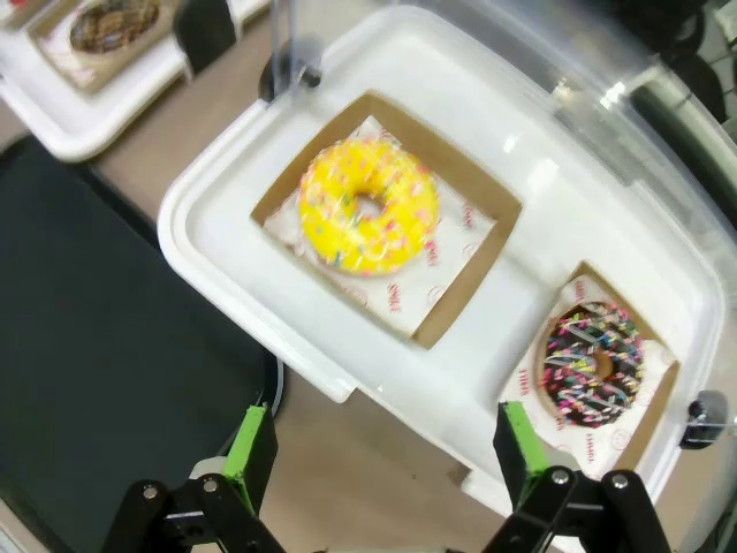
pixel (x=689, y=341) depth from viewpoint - 0.317 m
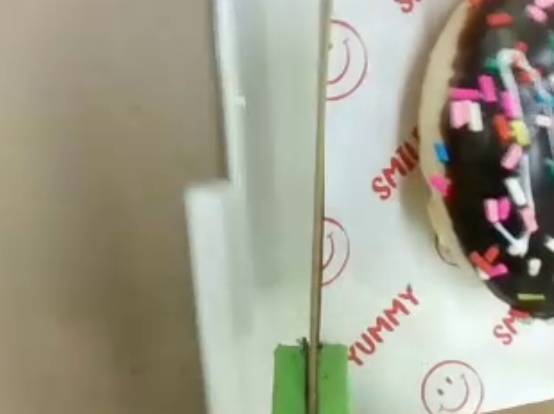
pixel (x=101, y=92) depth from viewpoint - 0.213 m
